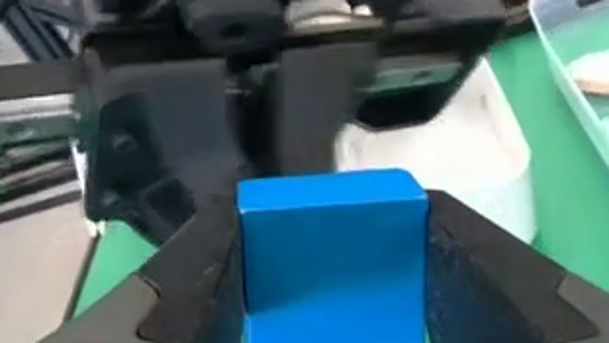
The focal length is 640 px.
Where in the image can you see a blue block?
(329, 269)

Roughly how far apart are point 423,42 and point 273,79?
0.199 ft

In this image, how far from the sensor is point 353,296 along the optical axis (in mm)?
98

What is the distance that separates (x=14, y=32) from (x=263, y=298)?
0.610 m

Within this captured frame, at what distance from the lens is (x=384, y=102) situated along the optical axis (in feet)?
0.701

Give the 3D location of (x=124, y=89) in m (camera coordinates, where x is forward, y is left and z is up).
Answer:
(0.130, 0.038, 0.017)

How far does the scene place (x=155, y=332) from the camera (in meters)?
0.061

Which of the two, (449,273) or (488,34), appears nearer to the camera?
(449,273)

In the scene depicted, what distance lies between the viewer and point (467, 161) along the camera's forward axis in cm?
53.6

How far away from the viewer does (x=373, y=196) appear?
0.095m

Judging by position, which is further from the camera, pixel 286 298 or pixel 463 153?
pixel 463 153

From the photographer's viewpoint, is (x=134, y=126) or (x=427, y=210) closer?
(x=427, y=210)

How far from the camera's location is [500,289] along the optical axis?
0.074 meters

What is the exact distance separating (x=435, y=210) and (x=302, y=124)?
0.192 ft

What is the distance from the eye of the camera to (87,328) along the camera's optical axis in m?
0.061

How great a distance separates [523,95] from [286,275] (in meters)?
0.522

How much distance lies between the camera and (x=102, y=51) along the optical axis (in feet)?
0.445

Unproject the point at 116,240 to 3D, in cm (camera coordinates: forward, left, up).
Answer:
(64.2, 19.3, -6.9)
